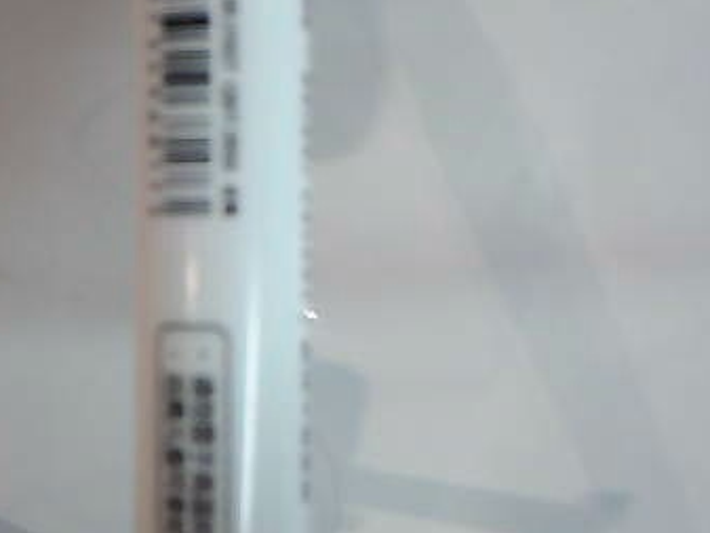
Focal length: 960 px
Measured from the camera, the marker pen near [220, 308] is eight centimetres away.
Measured from the camera, the point at [213, 129] is eight centimetres away.
Measured from the camera, the point at [247, 338] is eight centimetres away.
